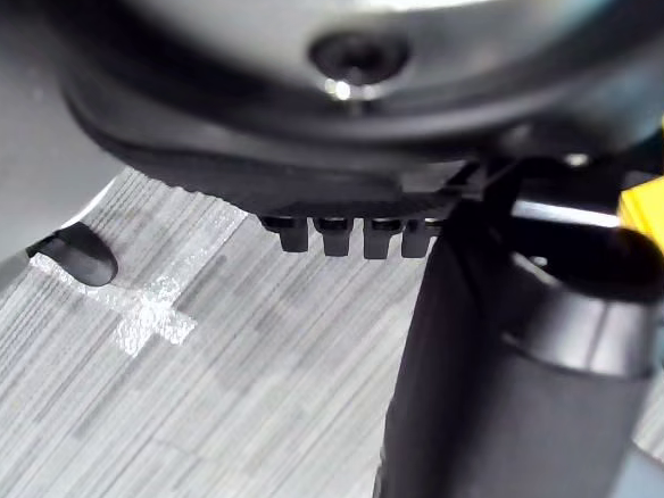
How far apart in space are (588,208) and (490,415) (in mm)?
34

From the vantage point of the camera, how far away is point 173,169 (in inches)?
2.66

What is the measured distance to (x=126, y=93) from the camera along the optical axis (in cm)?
5.5

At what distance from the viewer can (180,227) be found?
0.596 meters

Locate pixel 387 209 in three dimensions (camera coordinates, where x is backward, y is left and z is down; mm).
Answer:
(-80, -13, -9)

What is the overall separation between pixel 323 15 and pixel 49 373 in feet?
2.661

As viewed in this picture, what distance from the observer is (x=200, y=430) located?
27.10 inches

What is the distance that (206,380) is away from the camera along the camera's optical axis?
2.178 feet

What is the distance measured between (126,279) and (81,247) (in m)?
0.081

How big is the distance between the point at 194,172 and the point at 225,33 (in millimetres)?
27

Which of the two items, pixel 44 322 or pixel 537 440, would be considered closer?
pixel 537 440

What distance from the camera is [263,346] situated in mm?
666

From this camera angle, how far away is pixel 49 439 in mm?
647

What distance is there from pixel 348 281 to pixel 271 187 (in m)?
0.595

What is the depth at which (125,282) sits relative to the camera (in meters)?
0.604

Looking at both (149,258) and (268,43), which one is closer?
(268,43)

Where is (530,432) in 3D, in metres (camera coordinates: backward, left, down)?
(-0.047, -0.029, 0.027)

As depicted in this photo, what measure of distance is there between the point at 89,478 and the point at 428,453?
35.85 inches

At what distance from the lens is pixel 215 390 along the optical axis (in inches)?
26.45

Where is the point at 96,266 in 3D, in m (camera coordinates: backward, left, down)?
(-0.583, 0.389, 0.031)

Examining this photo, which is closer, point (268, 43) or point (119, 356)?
point (268, 43)
